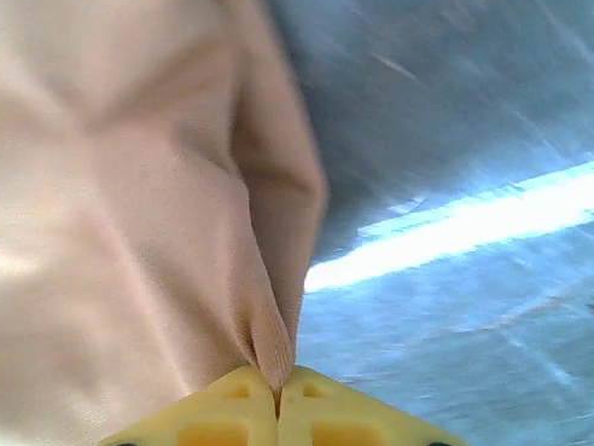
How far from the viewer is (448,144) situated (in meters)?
0.10

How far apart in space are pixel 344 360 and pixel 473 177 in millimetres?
69

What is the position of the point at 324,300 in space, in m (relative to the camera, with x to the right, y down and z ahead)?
(0.007, 0.021, 0.130)

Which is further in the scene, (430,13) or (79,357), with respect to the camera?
(79,357)

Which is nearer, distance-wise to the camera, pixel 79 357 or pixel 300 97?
pixel 300 97

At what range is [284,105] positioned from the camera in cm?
9.9

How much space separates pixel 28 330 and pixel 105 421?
0.130 feet

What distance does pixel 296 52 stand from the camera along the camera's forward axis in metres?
0.10

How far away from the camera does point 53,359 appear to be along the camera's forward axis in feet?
0.50

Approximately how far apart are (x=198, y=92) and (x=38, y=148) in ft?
0.16

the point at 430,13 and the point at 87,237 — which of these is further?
the point at 87,237

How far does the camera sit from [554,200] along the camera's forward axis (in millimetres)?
97

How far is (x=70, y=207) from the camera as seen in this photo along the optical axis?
0.12 meters

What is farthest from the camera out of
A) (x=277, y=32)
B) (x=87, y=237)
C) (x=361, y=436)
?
(x=87, y=237)

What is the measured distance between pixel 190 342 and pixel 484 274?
0.07 m

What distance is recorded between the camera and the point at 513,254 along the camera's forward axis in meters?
0.11

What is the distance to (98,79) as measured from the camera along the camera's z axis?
10.3 centimetres

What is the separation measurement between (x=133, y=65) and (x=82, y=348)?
0.310ft

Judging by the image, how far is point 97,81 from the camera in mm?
103

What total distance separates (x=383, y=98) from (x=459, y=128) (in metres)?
0.02

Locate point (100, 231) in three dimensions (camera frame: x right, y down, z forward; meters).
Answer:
(-0.052, 0.002, 0.123)

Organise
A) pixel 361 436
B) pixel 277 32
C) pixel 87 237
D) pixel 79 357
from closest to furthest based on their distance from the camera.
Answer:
pixel 361 436, pixel 277 32, pixel 87 237, pixel 79 357

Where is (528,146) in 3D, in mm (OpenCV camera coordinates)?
(45, -15, 93)
